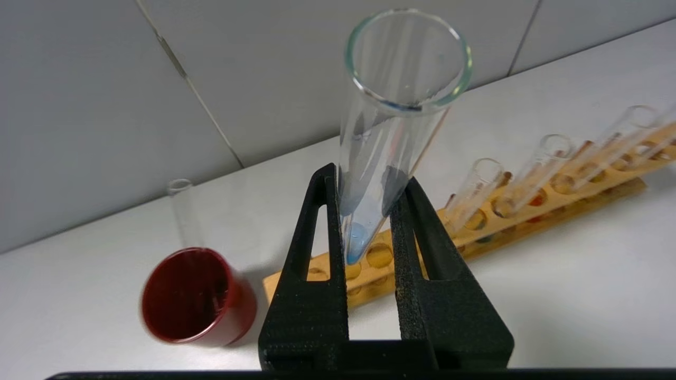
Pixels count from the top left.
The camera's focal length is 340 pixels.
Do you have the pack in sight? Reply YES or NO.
NO.
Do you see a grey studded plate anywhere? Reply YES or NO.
NO.
What distance separates point <527, 363> from point <87, 58>, in centimeters? Tell me briefly.
48 centimeters or so.
i need the depth for point <69, 287>
Give it in centimeters. Answer in a sentence.
It's roughly 41 centimeters from the lens.
